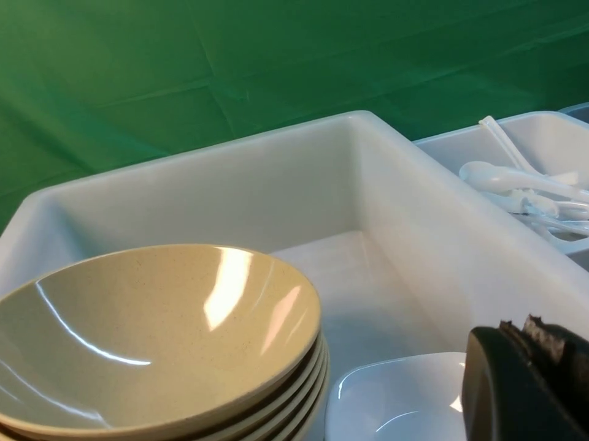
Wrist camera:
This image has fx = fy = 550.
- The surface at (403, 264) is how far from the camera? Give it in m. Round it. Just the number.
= 0.58
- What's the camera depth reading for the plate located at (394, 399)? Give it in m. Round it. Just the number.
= 0.38
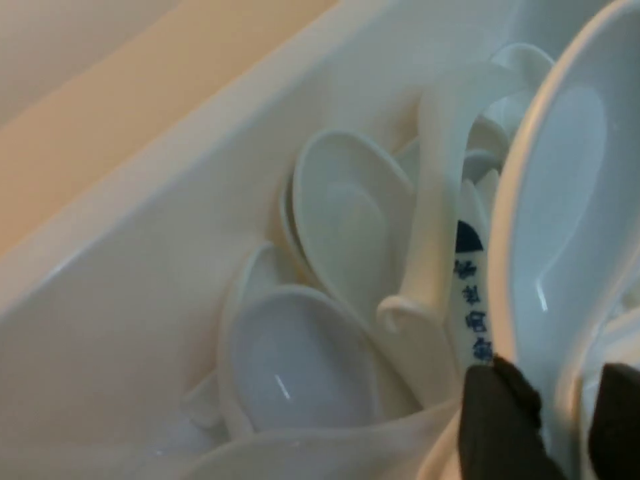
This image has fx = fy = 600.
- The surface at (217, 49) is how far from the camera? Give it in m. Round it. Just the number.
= 0.35
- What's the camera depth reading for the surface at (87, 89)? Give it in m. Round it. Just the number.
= 0.33
